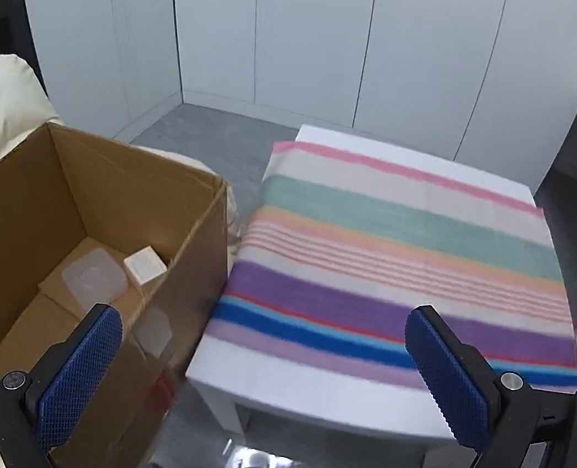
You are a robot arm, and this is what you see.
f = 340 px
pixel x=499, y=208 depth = 54 centimetres
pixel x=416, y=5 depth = 93 centimetres
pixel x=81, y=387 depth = 7 centimetres
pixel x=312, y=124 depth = 146 centimetres
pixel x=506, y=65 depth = 92 centimetres
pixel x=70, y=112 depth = 97 centimetres
